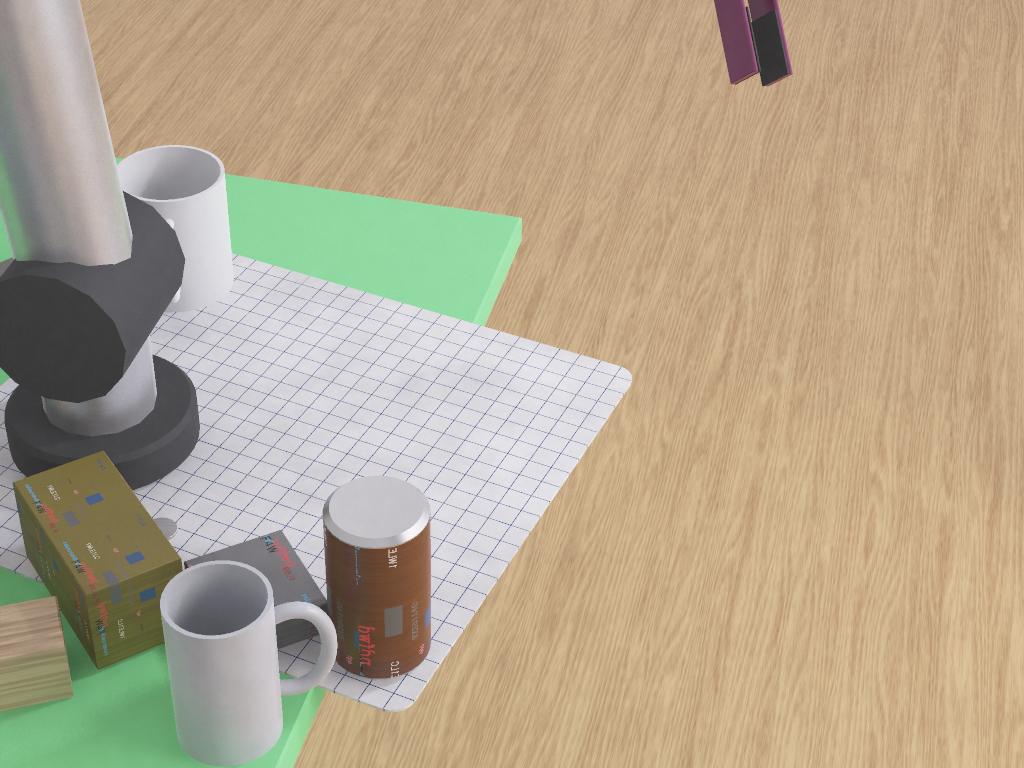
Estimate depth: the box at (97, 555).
44.3 inches or so.
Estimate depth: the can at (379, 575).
42.4 inches or so.
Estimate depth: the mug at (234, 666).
40.6 inches or so.
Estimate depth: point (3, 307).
46.9 inches or so.
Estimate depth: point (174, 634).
40.3 inches or so.
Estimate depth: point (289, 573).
46.3 inches or so.
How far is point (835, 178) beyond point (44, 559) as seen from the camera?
Roughly 80.3 inches.
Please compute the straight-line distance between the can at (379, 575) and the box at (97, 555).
roughly 7.4 inches
